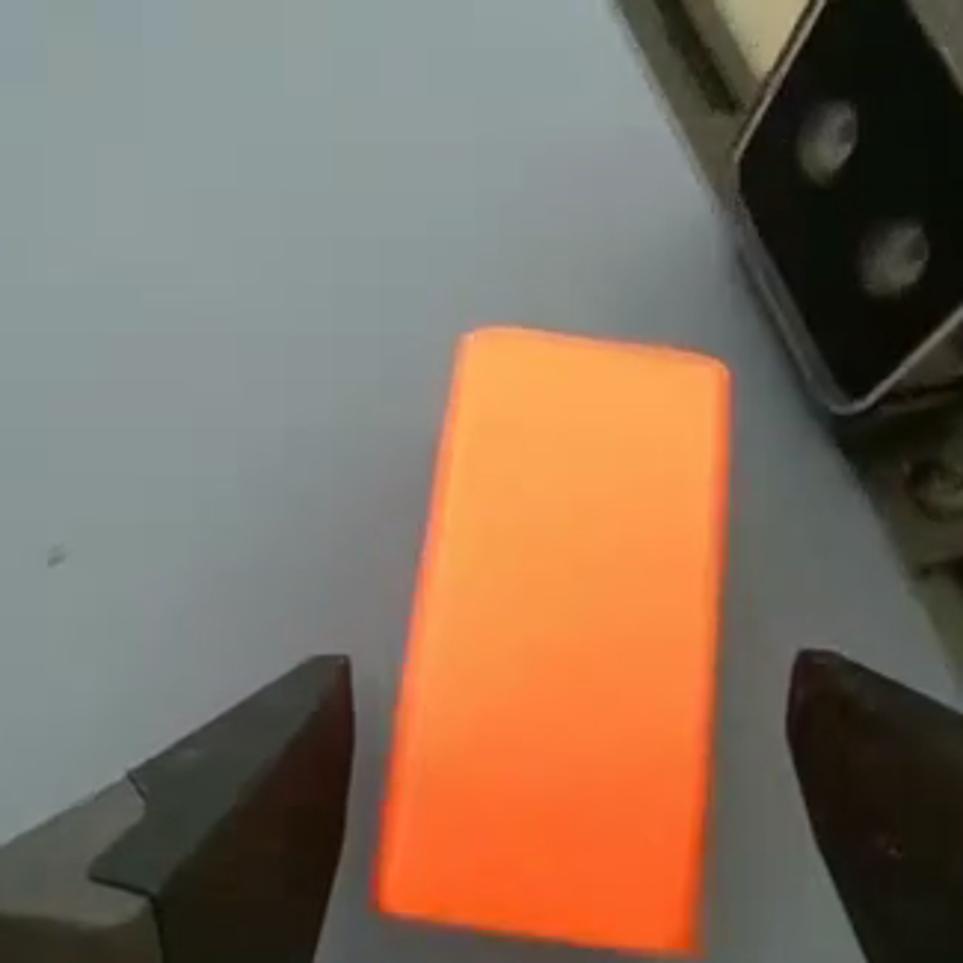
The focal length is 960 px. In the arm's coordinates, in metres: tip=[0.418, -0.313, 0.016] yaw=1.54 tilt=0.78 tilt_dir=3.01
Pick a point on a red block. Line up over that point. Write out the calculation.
Red block: pixel (558, 638)
Going straight down, the gripper lands at: (571, 710)
Gap right in the picture ≈ -0.004 m
Gap up in the picture ≈ 0.003 m
Picture right, in the arm's axes = (cos(yaw), sin(yaw)) = (cos(1.54), sin(1.54)) = (0.031, 1.000)
Picture up, in the arm's axes = (-sin(yaw), cos(yaw)) = (-1.000, 0.031)
Move = gap right × picture right + gap up × picture up = -0.004 × (0.031, 1.000) + 0.003 × (-1.000, 0.031) = (-0.003, -0.004) m
Target = tip + move = (0.418, -0.313) + (-0.003, -0.004) = (0.415, -0.317) m
Distance to move = √((-0.003)² + (-0.004)²) = 0.005 m
Lined up already (within 0.02 m)? 0.005 < 0.02, so yes
